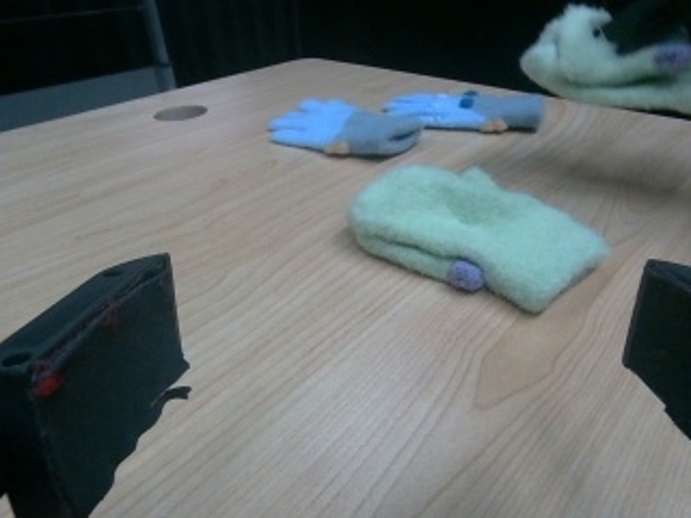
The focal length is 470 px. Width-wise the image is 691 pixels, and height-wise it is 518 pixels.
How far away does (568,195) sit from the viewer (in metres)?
0.281

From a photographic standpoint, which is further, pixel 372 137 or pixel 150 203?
pixel 372 137

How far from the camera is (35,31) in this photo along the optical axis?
5.101 feet

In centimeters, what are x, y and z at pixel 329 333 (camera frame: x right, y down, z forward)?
(-0.7, 3.0, 18.9)

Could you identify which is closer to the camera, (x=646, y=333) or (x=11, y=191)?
(x=646, y=333)

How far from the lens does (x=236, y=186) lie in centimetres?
30.9

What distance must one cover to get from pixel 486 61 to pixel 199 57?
144.9cm

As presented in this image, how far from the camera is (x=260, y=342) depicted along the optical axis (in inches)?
7.36

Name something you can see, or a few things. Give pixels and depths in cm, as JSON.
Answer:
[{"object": "flat mitten", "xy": [473, 232], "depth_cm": 21.1}]

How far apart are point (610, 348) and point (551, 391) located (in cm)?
3.5

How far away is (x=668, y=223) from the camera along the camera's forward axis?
25.0 cm

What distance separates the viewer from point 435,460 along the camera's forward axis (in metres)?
0.140

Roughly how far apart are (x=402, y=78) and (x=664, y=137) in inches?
10.86

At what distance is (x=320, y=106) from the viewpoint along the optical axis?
40.7cm

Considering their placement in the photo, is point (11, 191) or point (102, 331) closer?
point (102, 331)

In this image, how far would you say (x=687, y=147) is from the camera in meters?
0.334

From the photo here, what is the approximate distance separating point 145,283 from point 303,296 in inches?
5.14

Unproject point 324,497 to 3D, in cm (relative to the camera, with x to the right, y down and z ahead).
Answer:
(-0.6, 6.8, 13.3)
